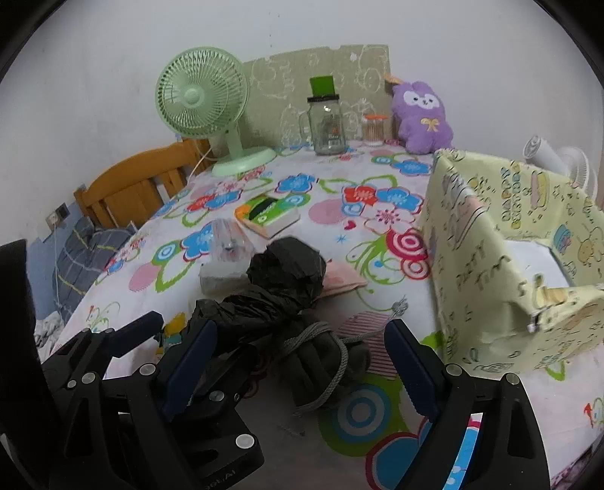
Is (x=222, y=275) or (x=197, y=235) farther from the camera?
(x=197, y=235)

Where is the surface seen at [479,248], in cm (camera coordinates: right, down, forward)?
(8.4, -0.5, 8.5)

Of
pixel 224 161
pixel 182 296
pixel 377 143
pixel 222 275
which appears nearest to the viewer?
pixel 222 275

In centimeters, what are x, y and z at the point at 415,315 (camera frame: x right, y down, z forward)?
(8.9, 4.4, 16.2)

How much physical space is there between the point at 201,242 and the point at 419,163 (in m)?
0.416

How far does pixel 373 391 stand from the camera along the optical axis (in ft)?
0.417

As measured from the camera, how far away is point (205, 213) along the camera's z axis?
0.369m

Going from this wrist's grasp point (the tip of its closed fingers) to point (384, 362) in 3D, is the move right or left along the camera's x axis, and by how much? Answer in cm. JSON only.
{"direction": "right", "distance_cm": 5.6}

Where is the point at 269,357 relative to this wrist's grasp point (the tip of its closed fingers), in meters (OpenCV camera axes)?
(-0.024, 0.037, 0.031)

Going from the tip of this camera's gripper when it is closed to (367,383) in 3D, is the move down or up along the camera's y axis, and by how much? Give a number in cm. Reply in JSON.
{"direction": "down", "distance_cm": 4.5}

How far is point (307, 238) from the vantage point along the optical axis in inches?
10.26

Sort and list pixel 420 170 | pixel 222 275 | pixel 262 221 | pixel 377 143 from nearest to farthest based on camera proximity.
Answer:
pixel 222 275 → pixel 262 221 → pixel 420 170 → pixel 377 143

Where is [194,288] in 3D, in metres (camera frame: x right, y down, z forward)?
(-0.113, 0.033, 0.231)

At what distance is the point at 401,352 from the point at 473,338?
0.040 m

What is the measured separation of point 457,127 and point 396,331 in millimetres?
687

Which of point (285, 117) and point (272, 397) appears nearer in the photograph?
point (272, 397)

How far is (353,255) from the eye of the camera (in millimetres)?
227

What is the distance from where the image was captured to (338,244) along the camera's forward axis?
243 millimetres

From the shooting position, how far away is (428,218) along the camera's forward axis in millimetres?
183

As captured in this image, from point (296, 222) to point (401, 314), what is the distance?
17.5cm

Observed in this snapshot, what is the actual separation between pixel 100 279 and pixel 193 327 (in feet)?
1.146

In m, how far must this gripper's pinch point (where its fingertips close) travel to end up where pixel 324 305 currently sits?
0.061

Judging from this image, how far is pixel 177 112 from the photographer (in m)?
0.370

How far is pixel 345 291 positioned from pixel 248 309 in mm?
98

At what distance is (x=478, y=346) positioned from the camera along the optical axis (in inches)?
3.17

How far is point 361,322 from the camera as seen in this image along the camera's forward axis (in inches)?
6.66
